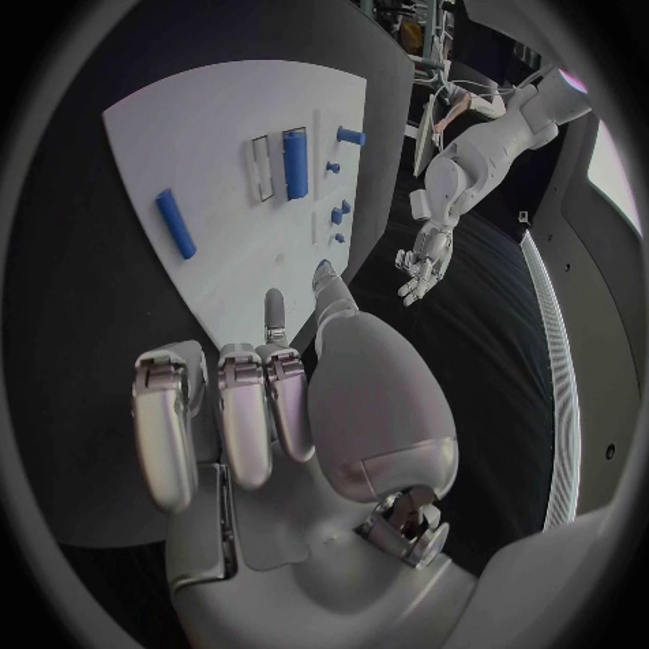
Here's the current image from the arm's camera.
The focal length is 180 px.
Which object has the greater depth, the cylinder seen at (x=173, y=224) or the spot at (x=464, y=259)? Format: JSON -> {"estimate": "spot at (x=464, y=259)"}
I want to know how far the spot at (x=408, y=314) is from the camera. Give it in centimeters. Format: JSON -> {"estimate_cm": 104.6}
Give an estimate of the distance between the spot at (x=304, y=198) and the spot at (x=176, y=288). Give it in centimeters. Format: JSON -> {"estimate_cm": 19.9}
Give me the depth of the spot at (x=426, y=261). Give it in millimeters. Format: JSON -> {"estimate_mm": 335}
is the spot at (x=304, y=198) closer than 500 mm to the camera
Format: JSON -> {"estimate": true}
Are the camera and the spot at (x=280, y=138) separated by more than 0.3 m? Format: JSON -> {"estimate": false}
